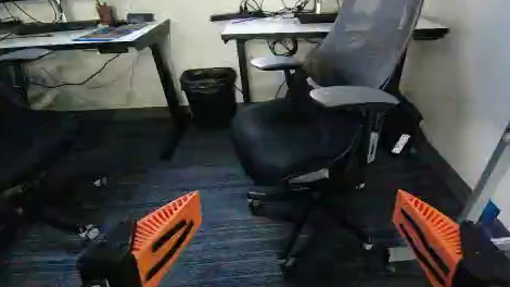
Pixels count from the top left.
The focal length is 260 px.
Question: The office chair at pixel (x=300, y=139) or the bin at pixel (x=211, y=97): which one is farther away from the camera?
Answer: The bin is the more distant one.

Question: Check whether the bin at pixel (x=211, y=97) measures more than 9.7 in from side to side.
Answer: Yes

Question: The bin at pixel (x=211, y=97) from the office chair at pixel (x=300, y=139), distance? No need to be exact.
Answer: 1.16 m

